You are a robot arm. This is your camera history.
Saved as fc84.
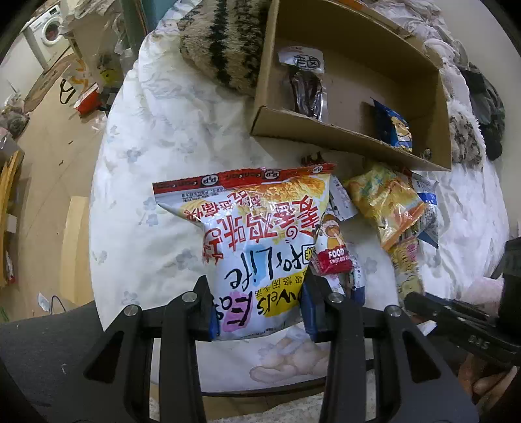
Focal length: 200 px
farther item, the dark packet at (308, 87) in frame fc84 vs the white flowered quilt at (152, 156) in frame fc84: the dark packet
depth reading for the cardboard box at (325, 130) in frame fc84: 167 mm
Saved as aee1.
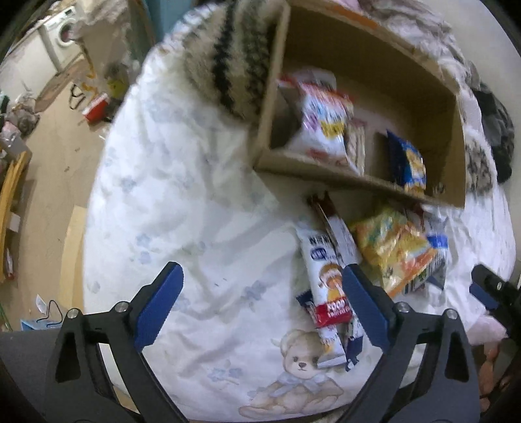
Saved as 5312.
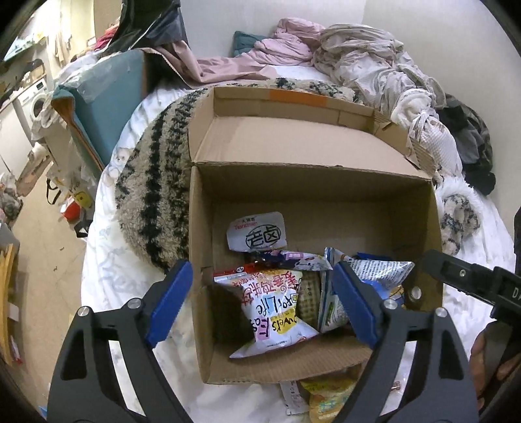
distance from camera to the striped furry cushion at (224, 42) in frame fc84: 190 mm
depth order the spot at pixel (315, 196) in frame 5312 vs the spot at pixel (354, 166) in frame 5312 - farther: the spot at pixel (315, 196) in frame 5312
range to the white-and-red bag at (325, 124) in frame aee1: 166 mm
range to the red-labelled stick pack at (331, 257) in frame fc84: 178 mm
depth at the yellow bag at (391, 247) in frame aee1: 168 mm
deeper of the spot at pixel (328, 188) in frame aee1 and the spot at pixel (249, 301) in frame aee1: the spot at pixel (328, 188) in frame aee1
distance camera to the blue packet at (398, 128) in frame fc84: 221 mm
